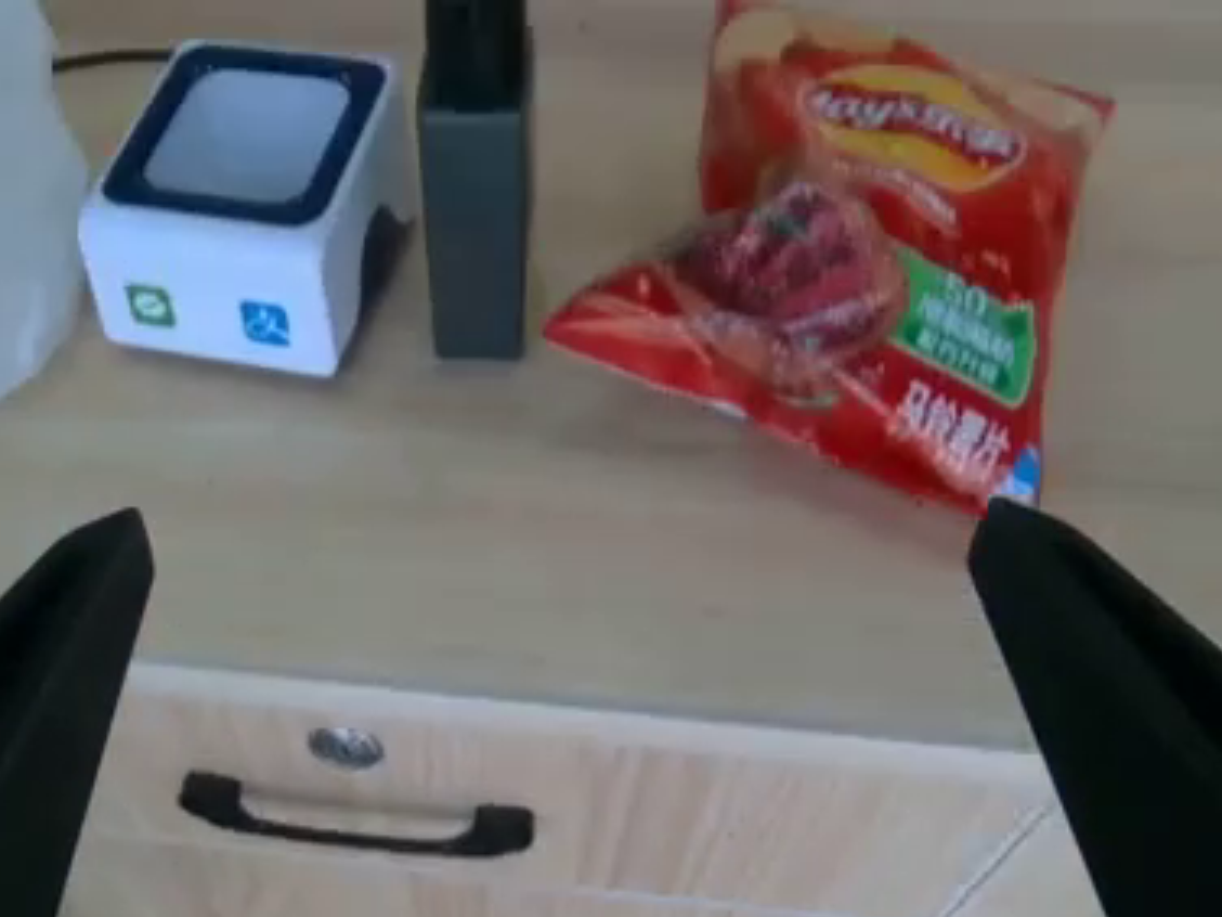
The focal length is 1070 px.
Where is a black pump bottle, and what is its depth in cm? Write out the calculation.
Pixel: (476, 196)
Edges: (420, 180), (531, 180)
Span in the image = 531 − 420 = 111 px
True span ≈ 3.6 cm
Depth = focal length × true span ÷ span in the image = 1070 × 3.6 ÷ 111 = 34.7 cm
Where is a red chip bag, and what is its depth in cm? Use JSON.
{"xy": [853, 278], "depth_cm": 36.3}
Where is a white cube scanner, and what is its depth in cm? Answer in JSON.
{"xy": [245, 212], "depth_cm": 37.4}
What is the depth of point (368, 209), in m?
0.402
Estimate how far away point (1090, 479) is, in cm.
39.8
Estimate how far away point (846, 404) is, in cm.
36.7
